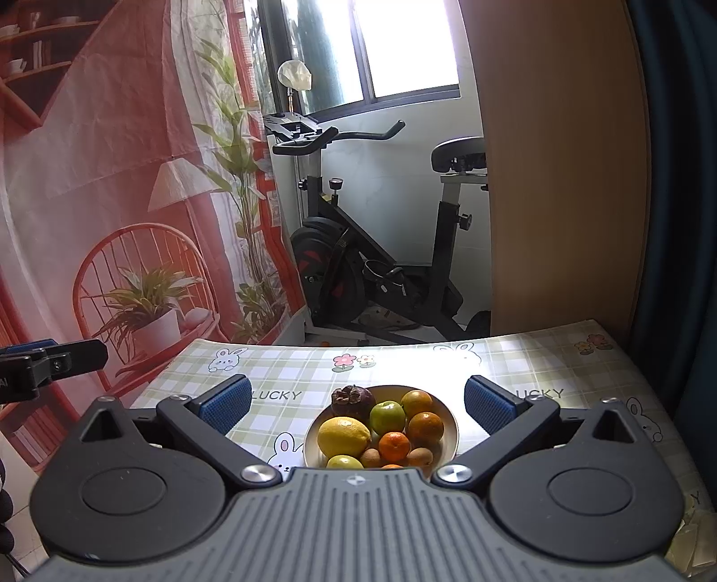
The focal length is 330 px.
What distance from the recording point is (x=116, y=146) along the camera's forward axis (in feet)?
1.959

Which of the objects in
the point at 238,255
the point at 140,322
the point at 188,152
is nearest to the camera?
the point at 140,322

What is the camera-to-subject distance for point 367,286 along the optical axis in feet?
4.403

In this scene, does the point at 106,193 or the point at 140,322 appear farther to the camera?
the point at 140,322

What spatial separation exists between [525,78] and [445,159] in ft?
1.202

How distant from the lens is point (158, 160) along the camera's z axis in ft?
2.310

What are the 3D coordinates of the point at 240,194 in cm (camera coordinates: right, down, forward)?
(-37.4, -32.8, 100.7)

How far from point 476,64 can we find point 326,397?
0.611 metres

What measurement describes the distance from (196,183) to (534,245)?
2.759 feet

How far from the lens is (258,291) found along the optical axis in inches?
44.64

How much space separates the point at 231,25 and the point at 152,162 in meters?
0.648

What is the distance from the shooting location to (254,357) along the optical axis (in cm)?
62.6

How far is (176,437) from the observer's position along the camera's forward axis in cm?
6.8

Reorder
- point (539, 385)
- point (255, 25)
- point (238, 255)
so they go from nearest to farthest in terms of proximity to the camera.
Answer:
point (539, 385) → point (238, 255) → point (255, 25)

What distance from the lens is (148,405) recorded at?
517 millimetres

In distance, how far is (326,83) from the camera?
1.440 m

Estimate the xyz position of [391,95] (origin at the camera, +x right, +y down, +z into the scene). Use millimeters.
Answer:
(159, -892, 1299)

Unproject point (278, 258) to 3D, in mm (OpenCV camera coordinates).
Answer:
(-297, -140, 1261)

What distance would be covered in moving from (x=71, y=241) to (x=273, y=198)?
788 millimetres

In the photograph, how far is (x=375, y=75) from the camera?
4.233 ft

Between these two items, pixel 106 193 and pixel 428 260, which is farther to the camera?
pixel 428 260

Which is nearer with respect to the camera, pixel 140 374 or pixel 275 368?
pixel 275 368

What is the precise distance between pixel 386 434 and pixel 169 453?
0.339 metres
